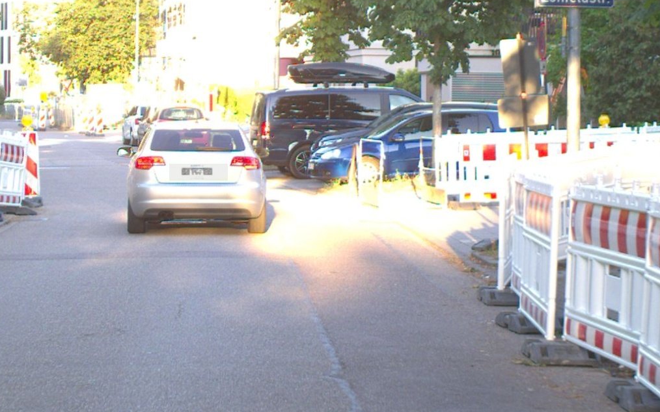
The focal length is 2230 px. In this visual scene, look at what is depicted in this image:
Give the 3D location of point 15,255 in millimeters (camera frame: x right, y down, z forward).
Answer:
(-3345, 525, 23622)

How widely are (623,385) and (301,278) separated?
767cm

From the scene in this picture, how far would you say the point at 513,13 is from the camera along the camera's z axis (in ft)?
132

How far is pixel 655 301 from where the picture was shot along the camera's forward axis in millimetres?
12511

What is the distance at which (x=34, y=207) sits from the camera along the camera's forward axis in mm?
33202

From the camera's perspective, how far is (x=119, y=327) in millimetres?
15632

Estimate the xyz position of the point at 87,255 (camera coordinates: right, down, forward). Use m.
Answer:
(-2.55, 0.52, 23.44)

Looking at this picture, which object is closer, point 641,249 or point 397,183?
point 641,249

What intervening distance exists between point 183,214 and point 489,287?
786 cm

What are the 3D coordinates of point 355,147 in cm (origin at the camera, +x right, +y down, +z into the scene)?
(47, -109, 4216)

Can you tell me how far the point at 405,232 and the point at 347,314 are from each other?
1179cm

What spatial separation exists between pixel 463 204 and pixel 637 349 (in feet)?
72.7

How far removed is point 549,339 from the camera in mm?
15431

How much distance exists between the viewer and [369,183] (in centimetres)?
4088

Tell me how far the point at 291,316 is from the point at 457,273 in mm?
5206

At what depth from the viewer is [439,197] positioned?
3683 centimetres

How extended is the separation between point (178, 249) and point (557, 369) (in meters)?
11.3

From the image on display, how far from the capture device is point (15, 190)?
31305 millimetres

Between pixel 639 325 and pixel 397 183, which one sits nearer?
pixel 639 325

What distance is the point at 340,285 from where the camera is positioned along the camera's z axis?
64.4 feet
